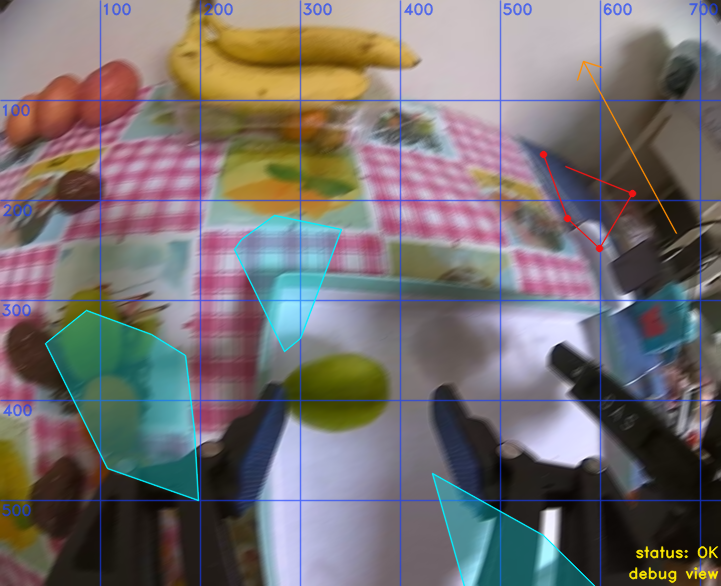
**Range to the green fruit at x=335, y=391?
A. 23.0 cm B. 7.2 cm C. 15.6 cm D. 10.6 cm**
D. 10.6 cm

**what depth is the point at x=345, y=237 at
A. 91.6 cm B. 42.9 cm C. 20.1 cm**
C. 20.1 cm

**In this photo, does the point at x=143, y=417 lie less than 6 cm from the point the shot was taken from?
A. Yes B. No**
B. No

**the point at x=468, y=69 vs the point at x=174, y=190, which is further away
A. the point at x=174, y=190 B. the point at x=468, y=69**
B. the point at x=468, y=69

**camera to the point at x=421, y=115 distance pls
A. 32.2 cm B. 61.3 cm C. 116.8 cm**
A. 32.2 cm

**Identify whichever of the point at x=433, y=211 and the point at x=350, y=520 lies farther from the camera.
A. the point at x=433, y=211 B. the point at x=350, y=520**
A. the point at x=433, y=211

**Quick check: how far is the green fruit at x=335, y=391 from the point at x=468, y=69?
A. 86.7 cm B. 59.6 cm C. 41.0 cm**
C. 41.0 cm

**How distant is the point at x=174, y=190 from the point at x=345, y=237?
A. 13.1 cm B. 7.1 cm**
A. 13.1 cm

